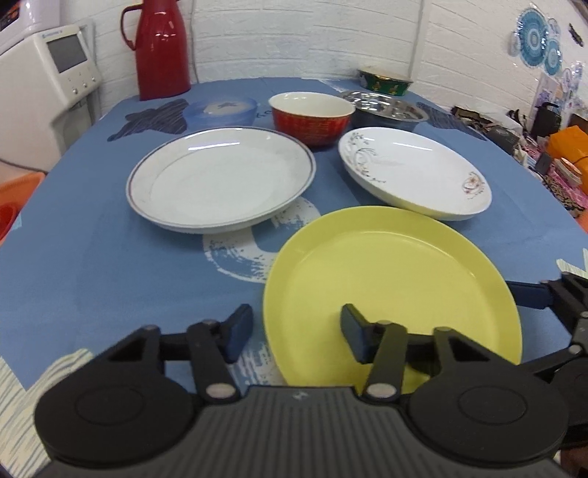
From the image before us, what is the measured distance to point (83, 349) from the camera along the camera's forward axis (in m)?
0.128

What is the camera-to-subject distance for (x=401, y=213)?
0.217 meters

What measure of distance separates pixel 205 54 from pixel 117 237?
0.622 metres

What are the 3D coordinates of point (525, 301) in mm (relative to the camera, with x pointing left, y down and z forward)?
(-170, 44, 156)

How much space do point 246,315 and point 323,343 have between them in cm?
5.1

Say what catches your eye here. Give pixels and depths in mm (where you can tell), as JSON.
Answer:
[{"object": "red bowl", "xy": [311, 118], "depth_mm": 273}, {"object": "white appliance", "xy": [37, 92]}, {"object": "green bowl", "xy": [384, 83], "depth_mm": 599}, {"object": "floral white plate", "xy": [415, 173], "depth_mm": 305}, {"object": "steel bowl", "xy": [386, 110]}, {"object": "blue-rimmed white plate", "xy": [221, 180], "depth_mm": 254}]

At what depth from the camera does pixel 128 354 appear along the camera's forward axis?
0.246ft

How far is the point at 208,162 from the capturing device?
26.9 cm

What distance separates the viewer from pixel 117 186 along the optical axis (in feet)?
0.826

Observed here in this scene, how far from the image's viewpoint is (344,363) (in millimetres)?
145

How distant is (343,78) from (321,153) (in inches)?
22.07

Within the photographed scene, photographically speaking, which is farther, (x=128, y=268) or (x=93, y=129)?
(x=93, y=129)

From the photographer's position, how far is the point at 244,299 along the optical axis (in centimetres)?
17.4

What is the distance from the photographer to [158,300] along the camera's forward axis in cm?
16.5

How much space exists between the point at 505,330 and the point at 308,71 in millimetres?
775

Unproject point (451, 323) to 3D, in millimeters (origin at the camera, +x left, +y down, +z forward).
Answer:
(-103, 55, 166)

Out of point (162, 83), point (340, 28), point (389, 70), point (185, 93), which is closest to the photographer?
point (162, 83)

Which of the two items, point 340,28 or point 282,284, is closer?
point 282,284
